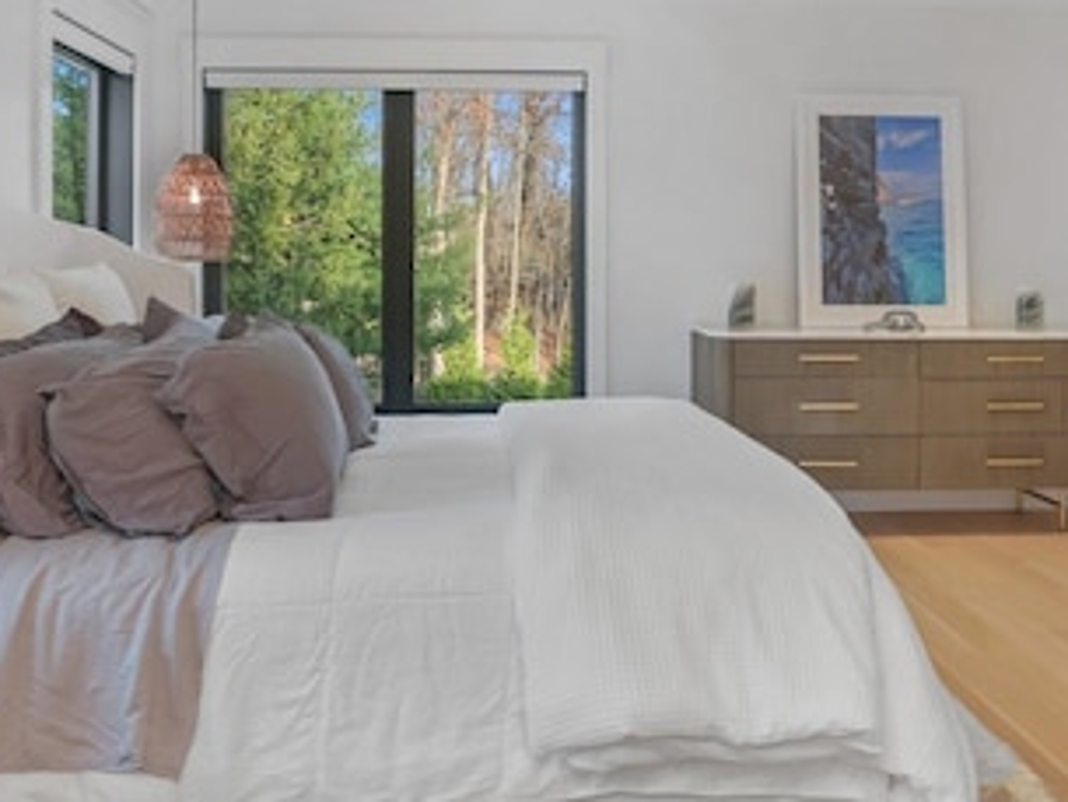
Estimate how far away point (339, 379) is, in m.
2.725
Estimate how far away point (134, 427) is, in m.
1.764
